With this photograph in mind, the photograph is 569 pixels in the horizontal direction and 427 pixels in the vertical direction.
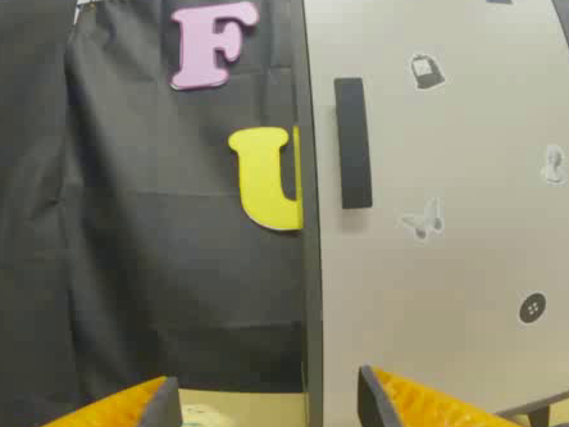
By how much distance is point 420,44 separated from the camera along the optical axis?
441 mm

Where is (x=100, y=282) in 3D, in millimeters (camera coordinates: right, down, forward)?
(-466, 215, 969)

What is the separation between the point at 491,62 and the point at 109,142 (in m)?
0.957

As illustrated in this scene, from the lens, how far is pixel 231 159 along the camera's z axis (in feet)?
3.436

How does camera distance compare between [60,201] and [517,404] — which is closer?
[517,404]

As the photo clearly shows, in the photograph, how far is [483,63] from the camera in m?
0.439

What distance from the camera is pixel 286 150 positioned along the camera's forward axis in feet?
3.485

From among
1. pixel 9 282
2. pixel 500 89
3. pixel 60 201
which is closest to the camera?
pixel 500 89

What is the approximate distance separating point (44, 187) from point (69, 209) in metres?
0.133

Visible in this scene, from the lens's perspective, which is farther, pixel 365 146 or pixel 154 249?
pixel 154 249

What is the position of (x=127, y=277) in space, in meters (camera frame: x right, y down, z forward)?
(-0.391, 0.193, 0.973)

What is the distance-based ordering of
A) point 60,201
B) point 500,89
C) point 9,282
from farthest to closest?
point 60,201
point 9,282
point 500,89

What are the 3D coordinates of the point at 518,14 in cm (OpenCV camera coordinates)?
(32.5, -28.8, 42.6)

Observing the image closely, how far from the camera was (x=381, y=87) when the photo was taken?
443 millimetres

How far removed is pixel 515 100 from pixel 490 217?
0.168m

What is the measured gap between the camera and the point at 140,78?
1.088m

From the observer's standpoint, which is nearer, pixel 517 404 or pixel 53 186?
pixel 517 404

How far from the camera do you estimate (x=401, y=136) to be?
0.447m

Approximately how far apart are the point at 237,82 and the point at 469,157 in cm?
82.3

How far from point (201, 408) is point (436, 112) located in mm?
703

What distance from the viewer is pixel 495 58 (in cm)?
43.6

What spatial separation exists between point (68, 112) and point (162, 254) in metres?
0.590

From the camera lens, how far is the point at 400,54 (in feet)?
1.448
